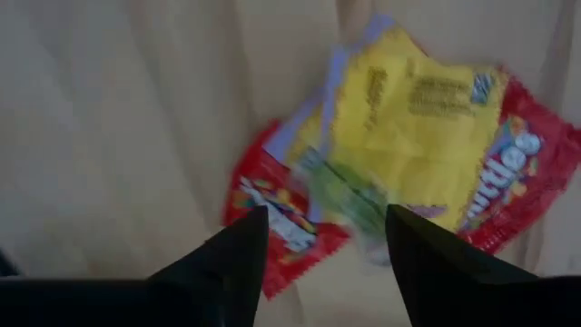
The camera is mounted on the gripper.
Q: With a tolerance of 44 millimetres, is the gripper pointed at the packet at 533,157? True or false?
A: False
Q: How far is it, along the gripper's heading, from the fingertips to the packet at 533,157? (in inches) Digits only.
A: 1.1
